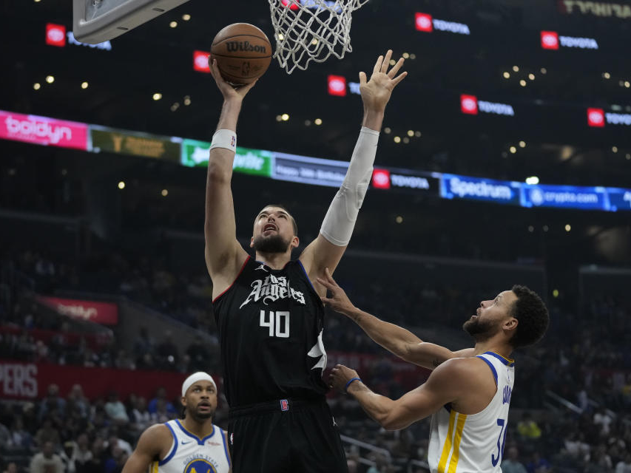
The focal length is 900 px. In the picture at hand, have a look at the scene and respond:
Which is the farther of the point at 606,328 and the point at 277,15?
the point at 606,328

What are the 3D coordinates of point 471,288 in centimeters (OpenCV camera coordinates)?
(535, 179, 3088)

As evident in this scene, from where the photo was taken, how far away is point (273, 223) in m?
4.18

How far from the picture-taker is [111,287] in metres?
23.4

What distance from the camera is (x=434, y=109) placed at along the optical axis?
98.9 ft

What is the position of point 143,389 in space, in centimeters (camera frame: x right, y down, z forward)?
(-306, 271, 1599)

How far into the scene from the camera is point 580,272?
3524cm

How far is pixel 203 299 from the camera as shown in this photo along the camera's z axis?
2408 cm

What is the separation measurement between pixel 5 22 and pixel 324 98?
32.1 ft

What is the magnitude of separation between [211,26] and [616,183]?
661 inches

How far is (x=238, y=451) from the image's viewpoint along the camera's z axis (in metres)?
3.87

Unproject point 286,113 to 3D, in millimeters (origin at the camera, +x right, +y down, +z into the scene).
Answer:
(-954, -4071, 29782)

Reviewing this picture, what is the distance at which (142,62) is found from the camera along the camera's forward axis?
25.2m

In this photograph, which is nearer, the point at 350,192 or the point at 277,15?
the point at 350,192

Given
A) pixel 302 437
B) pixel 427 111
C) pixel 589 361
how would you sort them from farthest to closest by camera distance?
1. pixel 427 111
2. pixel 589 361
3. pixel 302 437

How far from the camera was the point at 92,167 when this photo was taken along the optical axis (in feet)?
90.4

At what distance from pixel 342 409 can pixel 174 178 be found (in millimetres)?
13898

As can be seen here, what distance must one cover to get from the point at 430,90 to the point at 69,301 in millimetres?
13709

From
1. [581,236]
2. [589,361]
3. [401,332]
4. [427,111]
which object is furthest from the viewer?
[581,236]

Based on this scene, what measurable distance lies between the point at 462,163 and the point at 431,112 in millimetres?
3166

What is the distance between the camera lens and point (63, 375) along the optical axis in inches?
598

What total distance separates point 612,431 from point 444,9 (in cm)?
1690

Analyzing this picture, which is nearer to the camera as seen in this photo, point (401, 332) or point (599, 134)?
point (401, 332)
